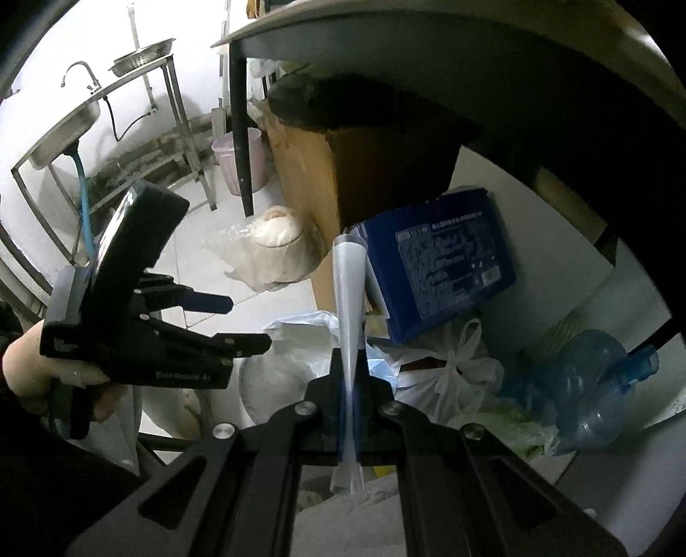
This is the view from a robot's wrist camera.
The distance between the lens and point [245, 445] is 6.6 centimeters.
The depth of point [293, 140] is 53.6 centimeters.
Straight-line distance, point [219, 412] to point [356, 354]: 67.1 centimeters.
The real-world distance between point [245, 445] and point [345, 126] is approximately 50.4 centimeters.
